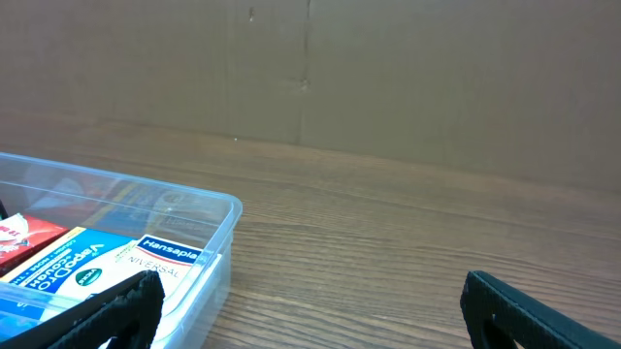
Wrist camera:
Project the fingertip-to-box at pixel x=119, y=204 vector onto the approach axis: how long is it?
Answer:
~7.7 inches
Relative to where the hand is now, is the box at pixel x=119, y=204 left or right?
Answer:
left
